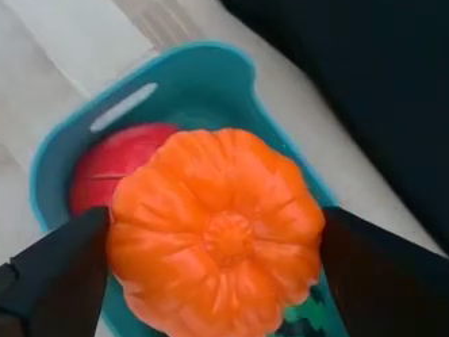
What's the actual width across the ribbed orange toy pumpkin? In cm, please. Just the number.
5.0
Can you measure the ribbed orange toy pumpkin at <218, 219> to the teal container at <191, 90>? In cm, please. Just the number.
11.4
